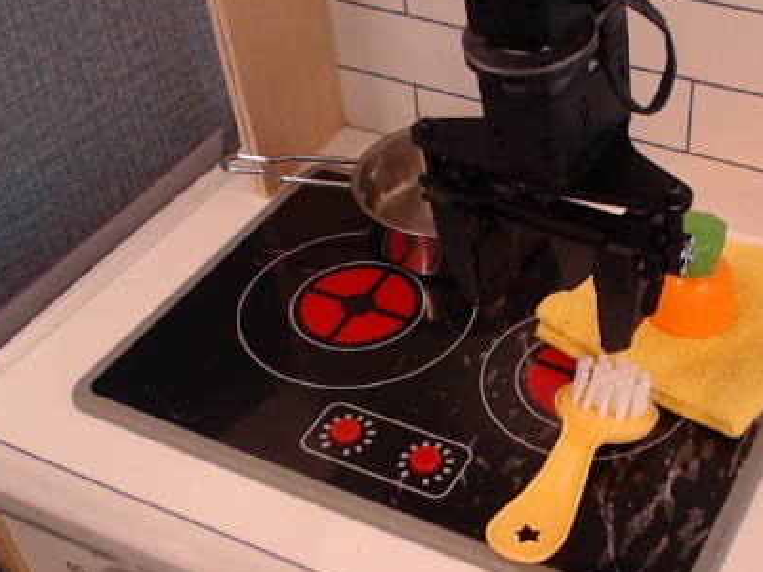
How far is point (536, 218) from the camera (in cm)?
38.9
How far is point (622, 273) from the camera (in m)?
0.37
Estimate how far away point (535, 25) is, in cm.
32.5
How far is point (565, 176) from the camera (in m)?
0.36
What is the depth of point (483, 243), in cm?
41.1
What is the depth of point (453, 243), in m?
0.41
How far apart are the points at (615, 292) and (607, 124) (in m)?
0.05
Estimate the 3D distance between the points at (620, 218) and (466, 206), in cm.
5.7
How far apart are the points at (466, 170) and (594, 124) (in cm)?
5.1
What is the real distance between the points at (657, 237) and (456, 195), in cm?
7.2
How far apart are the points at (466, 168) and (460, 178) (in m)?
0.004
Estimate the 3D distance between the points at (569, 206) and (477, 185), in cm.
3.5
